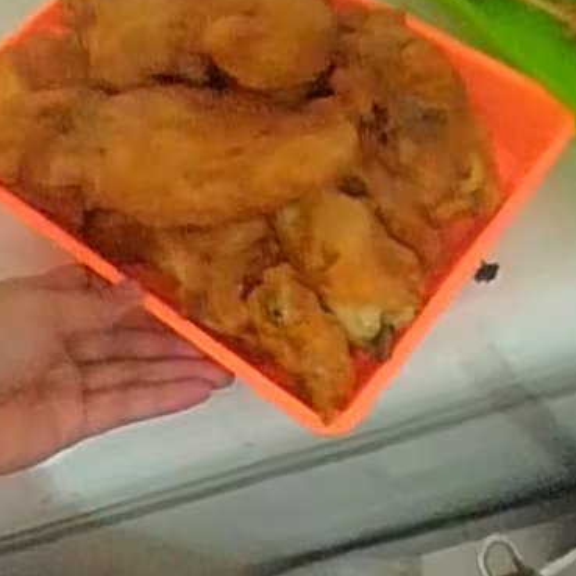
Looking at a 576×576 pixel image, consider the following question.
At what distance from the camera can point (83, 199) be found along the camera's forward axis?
444 millimetres

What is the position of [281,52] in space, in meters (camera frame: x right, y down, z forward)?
(-0.003, -0.105, 0.434)

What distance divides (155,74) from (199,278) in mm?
105

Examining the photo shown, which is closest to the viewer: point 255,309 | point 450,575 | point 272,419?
point 255,309

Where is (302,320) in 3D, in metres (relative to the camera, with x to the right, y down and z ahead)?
(0.006, 0.014, 0.406)

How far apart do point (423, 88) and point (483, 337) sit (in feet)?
0.41

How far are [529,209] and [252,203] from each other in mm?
137

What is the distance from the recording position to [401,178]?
446 mm

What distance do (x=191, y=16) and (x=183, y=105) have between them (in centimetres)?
4.0

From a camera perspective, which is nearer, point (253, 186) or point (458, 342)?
point (253, 186)

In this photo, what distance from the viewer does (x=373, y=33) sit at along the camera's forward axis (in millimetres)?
467

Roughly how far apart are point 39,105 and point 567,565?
44.1cm

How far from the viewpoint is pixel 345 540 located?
27.58 inches

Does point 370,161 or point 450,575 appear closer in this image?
point 370,161

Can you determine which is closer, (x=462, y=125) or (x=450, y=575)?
(x=462, y=125)

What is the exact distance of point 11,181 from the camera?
45.9 centimetres

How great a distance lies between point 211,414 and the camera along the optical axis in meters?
0.44

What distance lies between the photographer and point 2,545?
48.1 cm

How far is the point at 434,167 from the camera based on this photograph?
44.2 centimetres

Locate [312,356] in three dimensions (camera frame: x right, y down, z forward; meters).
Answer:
(0.010, 0.028, 0.405)

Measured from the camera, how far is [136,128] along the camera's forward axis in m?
0.44

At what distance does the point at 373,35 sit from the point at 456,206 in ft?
0.31

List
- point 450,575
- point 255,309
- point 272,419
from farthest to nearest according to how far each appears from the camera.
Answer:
point 450,575 > point 272,419 > point 255,309
